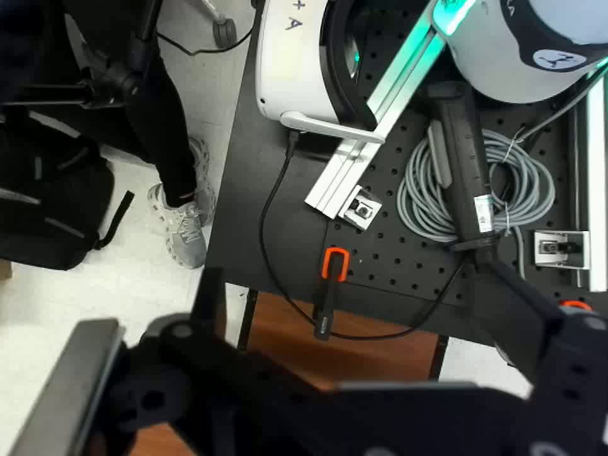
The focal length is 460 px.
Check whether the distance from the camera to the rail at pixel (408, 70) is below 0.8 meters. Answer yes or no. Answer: Yes
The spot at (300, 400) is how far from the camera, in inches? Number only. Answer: 3.3
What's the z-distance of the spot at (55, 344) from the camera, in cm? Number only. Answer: 144.9
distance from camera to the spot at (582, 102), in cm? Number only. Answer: 49.6
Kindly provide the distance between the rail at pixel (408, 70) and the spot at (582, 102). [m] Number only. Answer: 0.180
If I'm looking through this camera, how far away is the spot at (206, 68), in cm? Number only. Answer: 138.7
